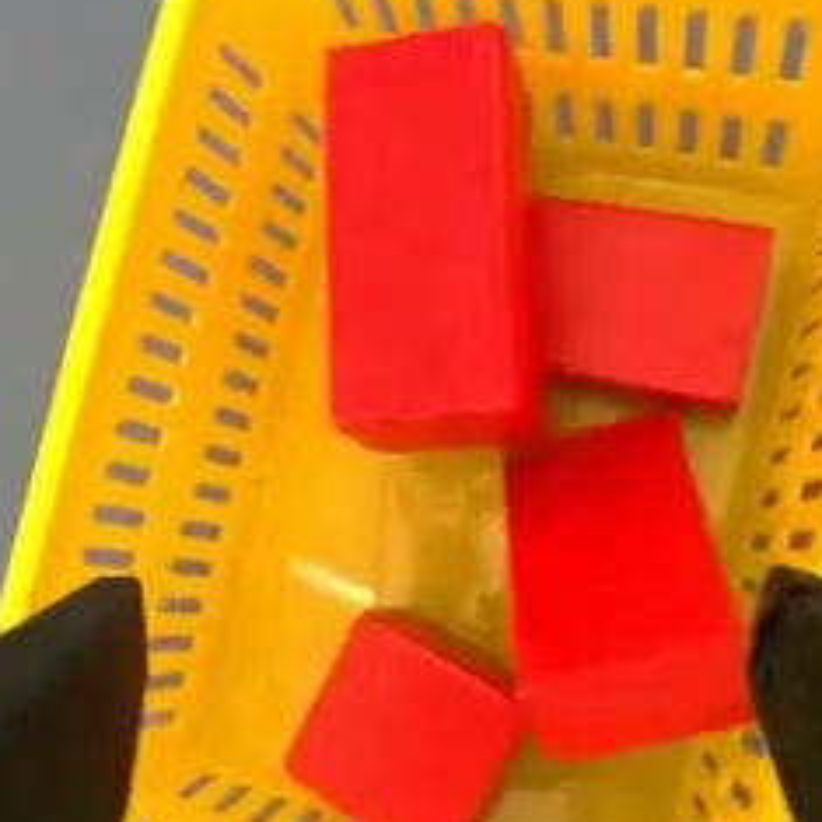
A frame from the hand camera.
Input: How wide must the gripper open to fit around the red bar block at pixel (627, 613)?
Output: Best guess: 3.1 cm.
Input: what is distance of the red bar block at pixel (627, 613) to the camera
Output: Roughly 16.7 cm from the viewpoint.
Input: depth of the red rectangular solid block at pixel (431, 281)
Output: Its depth is about 17.1 cm.
